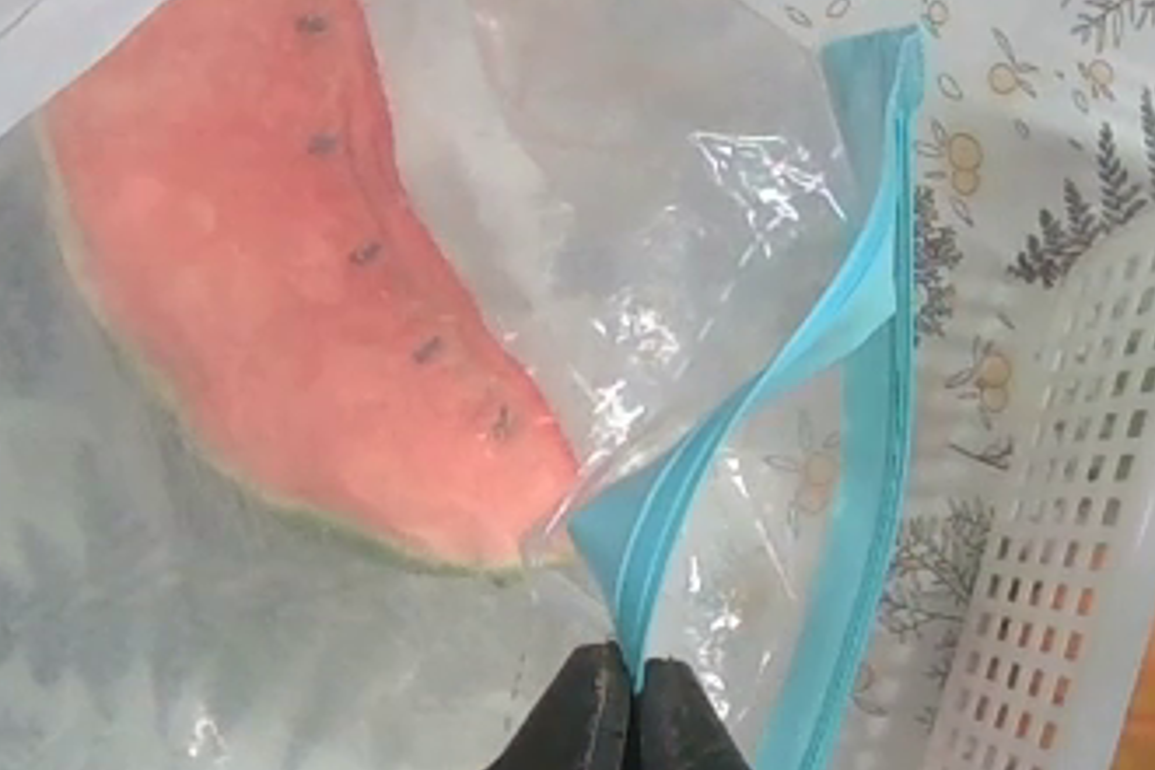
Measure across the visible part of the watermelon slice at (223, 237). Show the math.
True span ~ 5.7 cm
Edges: (87, 297), (392, 164)
Span in pixels = sqrt((392 - 87)**2 + (297 - 164)**2) = 333 px
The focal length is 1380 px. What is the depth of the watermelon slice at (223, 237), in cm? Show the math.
Depth = focal length * true span / span in pixels = 1380 * 5.7 / 333 = 23.6 cm
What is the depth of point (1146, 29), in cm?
39.2
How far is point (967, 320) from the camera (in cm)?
37.8
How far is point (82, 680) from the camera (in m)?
0.303
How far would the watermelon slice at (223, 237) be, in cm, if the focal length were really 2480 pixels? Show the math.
Depth = focal length * true span / span in pixels = 2480 * 5.7 / 333 = 42.5 cm
